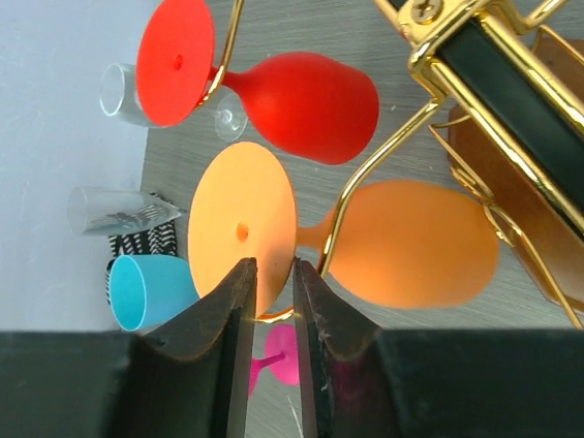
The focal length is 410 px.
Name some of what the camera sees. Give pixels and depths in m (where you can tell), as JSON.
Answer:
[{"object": "rack", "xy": [493, 81], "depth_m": 0.101}, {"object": "orange glass", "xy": [409, 248]}]

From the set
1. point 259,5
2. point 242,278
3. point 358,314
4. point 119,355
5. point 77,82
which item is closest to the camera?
point 119,355

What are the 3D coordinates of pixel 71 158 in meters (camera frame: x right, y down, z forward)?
(-0.386, -0.106, 0.695)

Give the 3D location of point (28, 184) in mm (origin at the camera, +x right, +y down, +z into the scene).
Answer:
(-436, -57, 653)

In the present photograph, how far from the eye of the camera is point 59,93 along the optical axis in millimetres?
654

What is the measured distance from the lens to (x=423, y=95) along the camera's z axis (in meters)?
0.405

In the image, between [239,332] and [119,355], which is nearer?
[119,355]

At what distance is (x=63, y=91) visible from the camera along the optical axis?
2.161 ft

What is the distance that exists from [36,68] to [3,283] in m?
0.358

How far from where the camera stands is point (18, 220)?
65.5 cm

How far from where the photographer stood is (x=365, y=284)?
9.15 inches

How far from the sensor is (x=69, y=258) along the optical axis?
73.6cm

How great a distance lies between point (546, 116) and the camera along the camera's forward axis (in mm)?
96

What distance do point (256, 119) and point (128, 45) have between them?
56.8 cm

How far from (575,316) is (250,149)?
0.288 meters

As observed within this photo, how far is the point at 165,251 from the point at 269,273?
53.4 cm

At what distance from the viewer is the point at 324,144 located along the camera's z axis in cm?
30.2

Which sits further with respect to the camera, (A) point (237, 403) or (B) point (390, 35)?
(B) point (390, 35)
